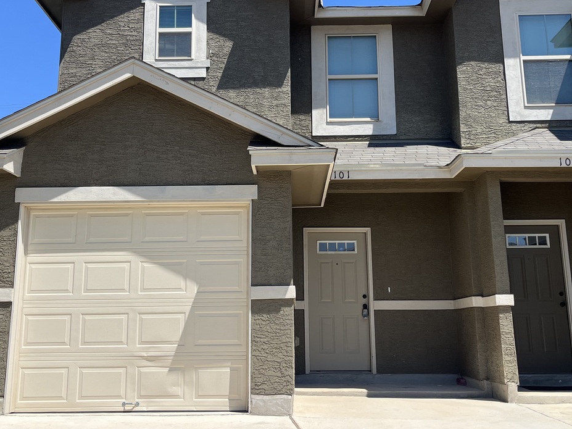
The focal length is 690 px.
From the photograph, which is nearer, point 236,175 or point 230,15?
point 236,175

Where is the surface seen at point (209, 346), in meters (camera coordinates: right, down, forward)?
(-0.90, 1.55, 8.21)

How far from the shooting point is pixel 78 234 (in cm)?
842

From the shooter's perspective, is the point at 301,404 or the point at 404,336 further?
the point at 404,336

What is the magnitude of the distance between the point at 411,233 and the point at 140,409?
217 inches

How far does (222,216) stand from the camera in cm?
846

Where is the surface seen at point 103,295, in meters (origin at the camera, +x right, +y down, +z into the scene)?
(-2.18, 0.97, 8.30)

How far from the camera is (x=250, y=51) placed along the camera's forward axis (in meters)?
11.2

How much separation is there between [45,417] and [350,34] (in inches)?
310

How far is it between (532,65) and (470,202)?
9.28ft

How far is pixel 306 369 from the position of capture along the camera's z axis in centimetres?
1129

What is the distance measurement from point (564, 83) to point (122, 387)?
8523 millimetres

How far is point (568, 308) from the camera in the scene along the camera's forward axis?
11155 mm

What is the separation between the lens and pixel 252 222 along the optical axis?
8260 millimetres

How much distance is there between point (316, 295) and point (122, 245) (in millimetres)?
4189

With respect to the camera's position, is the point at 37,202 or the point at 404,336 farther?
the point at 404,336

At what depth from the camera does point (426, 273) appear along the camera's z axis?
11.5 m

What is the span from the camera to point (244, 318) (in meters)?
8.24

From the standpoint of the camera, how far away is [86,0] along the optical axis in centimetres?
1144

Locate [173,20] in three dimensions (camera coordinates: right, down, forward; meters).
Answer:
(-1.90, -3.25, 11.38)

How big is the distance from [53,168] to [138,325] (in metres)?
2.16
